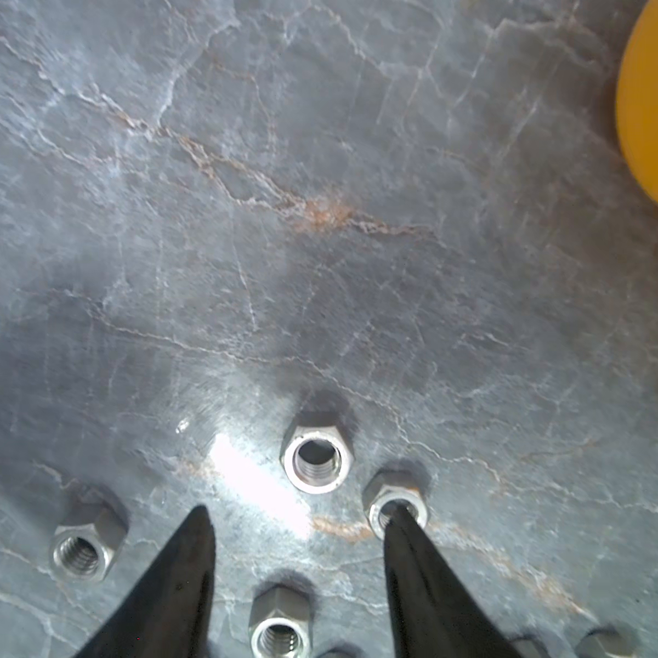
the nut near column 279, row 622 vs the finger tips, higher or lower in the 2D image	lower
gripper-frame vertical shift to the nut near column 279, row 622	down: 8 cm
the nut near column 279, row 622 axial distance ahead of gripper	2 cm
